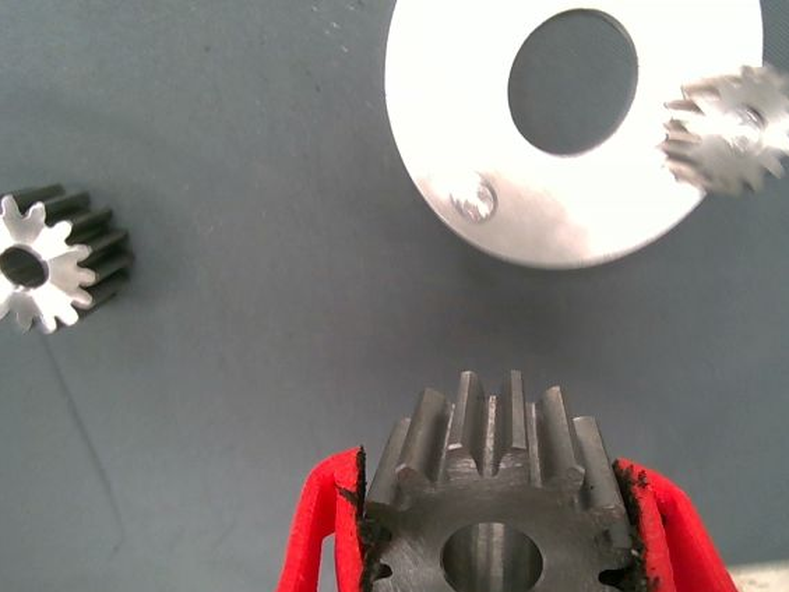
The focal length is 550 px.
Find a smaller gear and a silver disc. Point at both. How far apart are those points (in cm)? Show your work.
Smaller gear: at (735, 129), depth ≈ 17.9 cm
Silver disc: at (535, 211), depth ≈ 21.7 cm
Difference across the image ≈ 6.2 cm
Depth difference = 21.7 − 17.9 = 3.8 cm
Distance = √(difference across the image² + depth difference²) = √(6.2² + 3.8²) = 7.3 cm
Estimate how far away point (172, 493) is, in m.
0.28
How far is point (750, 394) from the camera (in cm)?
26.9
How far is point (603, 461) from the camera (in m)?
0.09
